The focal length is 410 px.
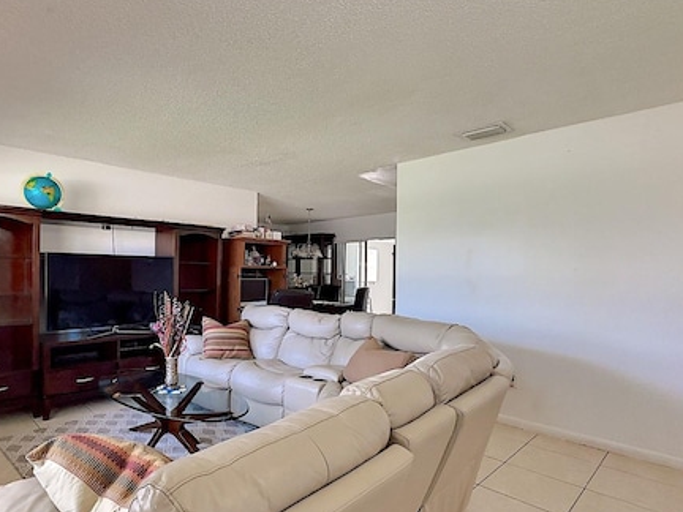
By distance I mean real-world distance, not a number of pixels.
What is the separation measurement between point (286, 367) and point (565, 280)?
234 centimetres

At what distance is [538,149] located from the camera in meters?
3.69

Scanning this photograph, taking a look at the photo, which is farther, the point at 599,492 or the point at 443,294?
the point at 443,294

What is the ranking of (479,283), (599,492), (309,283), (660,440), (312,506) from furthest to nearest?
(309,283), (479,283), (660,440), (599,492), (312,506)

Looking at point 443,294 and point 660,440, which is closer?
point 660,440

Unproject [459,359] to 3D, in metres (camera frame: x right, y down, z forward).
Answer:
(0.50, 0.47, 1.90)

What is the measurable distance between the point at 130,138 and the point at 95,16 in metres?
1.72

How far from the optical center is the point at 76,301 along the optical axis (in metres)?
3.57

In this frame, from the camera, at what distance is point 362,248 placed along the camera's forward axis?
8524 millimetres

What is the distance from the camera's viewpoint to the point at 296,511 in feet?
2.83

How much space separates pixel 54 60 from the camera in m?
2.07

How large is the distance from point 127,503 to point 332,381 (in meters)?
2.10

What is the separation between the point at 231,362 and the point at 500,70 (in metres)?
2.84

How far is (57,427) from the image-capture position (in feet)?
9.48

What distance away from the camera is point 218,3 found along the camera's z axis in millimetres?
1753

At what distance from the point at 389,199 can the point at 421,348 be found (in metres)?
3.72

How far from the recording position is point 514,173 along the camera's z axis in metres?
3.80

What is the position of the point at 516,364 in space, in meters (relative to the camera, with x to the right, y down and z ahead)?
(1.43, 0.93, 3.69)

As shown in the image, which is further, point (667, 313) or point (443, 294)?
point (443, 294)

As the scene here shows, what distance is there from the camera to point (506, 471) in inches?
109

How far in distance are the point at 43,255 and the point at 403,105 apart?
328cm

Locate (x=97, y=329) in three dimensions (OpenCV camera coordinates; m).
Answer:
(-2.38, 0.72, 3.66)

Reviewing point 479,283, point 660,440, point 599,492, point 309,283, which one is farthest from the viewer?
point 309,283
